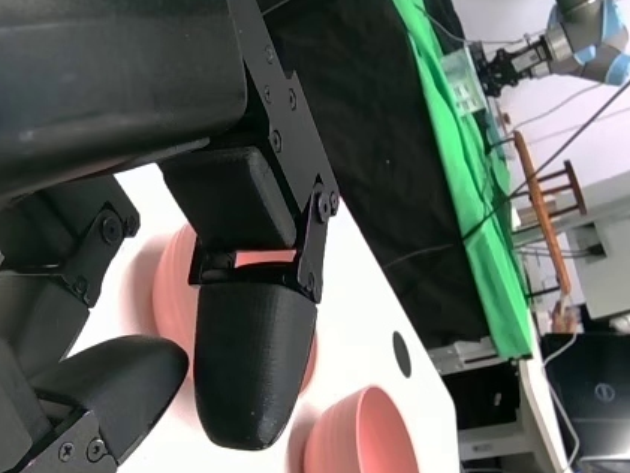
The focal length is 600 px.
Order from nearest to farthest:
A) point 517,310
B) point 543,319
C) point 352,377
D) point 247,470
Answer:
1. point 247,470
2. point 352,377
3. point 517,310
4. point 543,319

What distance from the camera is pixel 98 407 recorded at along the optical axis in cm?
10.3

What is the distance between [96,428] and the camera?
10.2 cm

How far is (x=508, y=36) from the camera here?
2101mm

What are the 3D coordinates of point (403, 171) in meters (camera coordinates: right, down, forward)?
(0.145, -0.108, 1.023)

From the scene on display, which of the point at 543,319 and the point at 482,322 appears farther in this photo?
the point at 543,319

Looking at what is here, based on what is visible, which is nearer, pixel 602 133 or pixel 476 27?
pixel 476 27

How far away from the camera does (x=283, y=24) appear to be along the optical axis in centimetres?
87.9

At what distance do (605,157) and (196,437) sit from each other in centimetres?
240.8

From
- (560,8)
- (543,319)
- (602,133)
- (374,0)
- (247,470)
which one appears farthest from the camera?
(602,133)

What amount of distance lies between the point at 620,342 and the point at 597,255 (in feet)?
0.943

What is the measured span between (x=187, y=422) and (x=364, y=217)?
31.37 inches

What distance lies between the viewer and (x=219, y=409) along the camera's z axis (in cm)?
13.3

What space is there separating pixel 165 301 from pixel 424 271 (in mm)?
895

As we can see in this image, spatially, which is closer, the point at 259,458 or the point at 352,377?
the point at 259,458

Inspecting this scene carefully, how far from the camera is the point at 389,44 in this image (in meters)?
0.902

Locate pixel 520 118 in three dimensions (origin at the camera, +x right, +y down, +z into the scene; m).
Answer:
(0.730, -0.419, 2.235)

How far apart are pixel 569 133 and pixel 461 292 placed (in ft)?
4.435

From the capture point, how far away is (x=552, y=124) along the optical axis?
224.6 centimetres

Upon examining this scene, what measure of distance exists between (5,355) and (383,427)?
15.86 inches

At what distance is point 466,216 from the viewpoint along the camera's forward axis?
3.509ft

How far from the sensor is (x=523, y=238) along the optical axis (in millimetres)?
1548

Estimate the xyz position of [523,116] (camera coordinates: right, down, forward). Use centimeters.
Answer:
(73.8, -42.8, 222.7)
